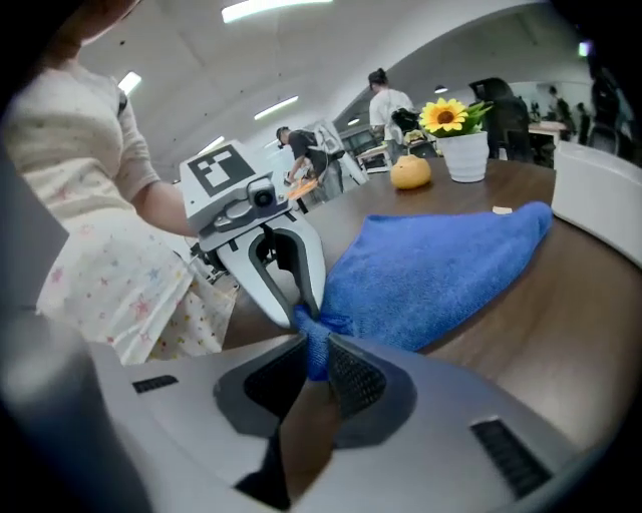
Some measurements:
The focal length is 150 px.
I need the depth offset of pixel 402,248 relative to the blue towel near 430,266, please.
3.8 centimetres

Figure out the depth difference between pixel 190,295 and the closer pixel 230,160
4.8 centimetres

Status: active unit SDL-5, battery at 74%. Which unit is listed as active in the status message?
The active unit is SDL-5.

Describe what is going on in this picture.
Two grippers are holding a cloth at a brown table, with a small round object and a potted flower further back. A person in a light, patterned outfit stands at the left. Other people are busy in the large indoor space behind.

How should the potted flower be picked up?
Gently, by the sides of its pot.

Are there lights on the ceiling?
Yes, there are several lit lamps on the ceiling.

